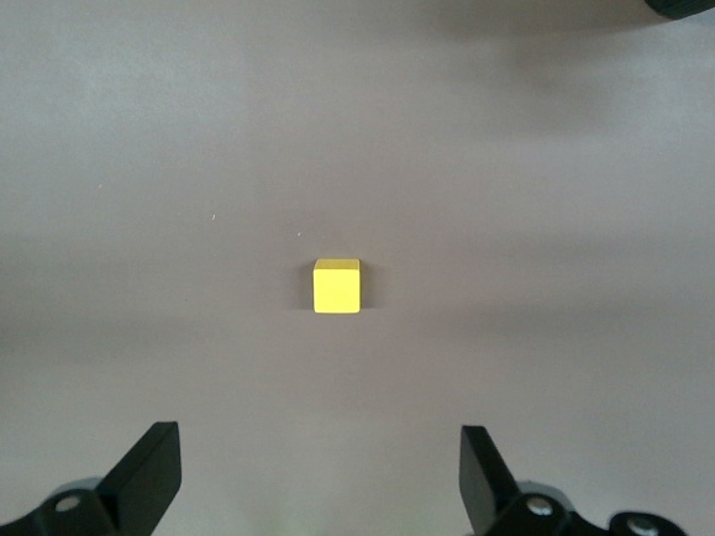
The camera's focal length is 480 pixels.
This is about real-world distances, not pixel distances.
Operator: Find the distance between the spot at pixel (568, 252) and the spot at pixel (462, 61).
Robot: It comes to 246 mm.
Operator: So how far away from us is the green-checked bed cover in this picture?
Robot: I can't see the green-checked bed cover here.
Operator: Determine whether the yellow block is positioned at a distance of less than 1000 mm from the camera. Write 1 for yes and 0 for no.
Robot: 1
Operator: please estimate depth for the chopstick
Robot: I can't see the chopstick here.
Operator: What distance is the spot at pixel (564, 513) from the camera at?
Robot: About 103 mm.
